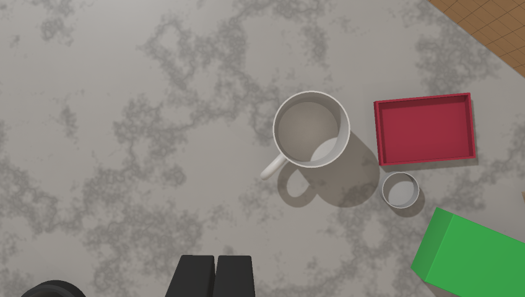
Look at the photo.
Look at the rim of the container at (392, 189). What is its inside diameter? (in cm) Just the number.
3.9
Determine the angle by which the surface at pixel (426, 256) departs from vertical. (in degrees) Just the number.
0
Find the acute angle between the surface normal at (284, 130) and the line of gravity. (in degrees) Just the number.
0
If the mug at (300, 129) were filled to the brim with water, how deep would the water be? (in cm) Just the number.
6.8
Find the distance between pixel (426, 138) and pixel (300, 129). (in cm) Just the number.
14.4
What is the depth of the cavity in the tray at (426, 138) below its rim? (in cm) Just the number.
1.1
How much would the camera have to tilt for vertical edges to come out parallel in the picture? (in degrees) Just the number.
86
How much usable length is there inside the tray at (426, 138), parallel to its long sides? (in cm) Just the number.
9.9
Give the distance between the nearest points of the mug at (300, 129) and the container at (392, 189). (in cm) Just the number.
6.4
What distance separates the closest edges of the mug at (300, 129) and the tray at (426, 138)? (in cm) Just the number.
4.2
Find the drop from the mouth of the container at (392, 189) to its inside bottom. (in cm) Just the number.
1.6
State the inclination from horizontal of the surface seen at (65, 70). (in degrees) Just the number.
0
